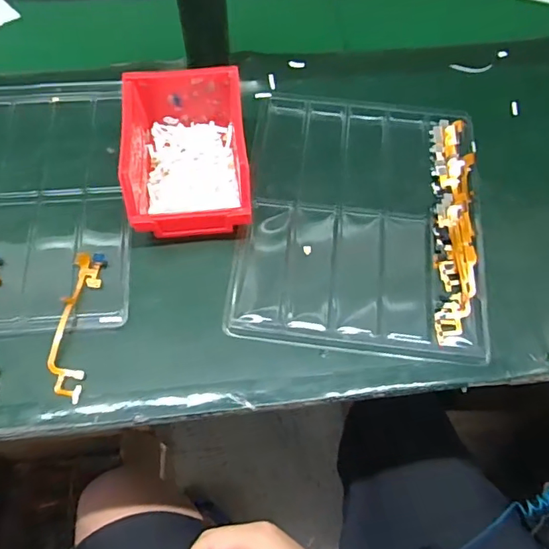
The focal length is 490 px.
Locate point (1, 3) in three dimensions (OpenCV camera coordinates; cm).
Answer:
(-33.9, -33.7, 61.4)

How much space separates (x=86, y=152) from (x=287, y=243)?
0.227m

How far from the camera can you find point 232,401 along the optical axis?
1.277 feet

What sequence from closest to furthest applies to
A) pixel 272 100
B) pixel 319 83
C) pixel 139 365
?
1. pixel 139 365
2. pixel 272 100
3. pixel 319 83

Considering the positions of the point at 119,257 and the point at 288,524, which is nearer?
the point at 119,257

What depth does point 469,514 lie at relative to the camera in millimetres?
524

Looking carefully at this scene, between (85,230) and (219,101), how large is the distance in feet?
0.587

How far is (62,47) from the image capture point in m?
0.606

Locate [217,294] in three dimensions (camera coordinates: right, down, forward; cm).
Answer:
(-5.0, 1.7, 43.2)

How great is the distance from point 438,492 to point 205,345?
1.035ft

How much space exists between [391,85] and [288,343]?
35.8cm

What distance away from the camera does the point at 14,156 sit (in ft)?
1.634

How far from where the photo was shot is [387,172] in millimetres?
496

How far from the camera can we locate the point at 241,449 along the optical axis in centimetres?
105.4

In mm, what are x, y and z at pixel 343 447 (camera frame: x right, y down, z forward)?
(93, 235, 671)

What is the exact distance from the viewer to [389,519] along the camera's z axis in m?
0.517

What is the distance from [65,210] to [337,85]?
13.61 inches

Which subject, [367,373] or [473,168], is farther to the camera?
[473,168]

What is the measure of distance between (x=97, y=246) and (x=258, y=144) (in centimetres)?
19.0

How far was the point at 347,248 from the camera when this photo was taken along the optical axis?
453 mm

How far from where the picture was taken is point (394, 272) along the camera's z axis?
0.442 meters

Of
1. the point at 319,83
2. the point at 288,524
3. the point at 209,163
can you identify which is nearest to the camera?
the point at 209,163
